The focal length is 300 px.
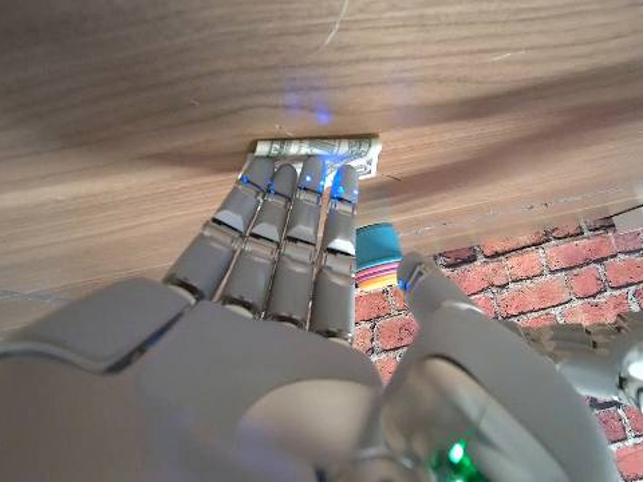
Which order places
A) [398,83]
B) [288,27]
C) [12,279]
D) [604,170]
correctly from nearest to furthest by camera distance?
[288,27]
[398,83]
[12,279]
[604,170]

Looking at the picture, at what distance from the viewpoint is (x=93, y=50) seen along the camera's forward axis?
0.09 meters

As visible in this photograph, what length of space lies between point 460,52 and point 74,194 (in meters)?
0.19

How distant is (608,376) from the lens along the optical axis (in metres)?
0.18

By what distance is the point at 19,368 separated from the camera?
5.3 cm

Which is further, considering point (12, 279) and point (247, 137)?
point (12, 279)

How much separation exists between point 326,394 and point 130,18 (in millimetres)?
106

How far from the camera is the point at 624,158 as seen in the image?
0.28 metres

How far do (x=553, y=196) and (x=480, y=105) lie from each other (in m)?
0.26

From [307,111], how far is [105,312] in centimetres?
10.3

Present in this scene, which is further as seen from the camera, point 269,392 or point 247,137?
point 247,137

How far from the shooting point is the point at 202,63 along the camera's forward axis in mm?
102

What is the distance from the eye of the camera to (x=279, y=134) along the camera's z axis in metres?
0.14

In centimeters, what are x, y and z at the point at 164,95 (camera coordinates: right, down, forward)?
(-5.7, -4.9, 11.0)

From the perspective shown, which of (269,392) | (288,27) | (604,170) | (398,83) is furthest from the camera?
(604,170)

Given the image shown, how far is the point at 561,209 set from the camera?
40.8 cm

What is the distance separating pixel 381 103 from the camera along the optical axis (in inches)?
5.48

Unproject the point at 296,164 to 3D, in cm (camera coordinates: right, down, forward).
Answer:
(-1.2, -3.5, 14.7)

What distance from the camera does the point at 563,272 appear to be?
28.15 inches

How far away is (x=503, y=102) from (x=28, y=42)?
0.19 metres

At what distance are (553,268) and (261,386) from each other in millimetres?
874

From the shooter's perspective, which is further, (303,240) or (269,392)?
(303,240)

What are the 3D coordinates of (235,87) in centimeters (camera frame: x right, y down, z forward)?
(-3.2, -5.3, 11.4)
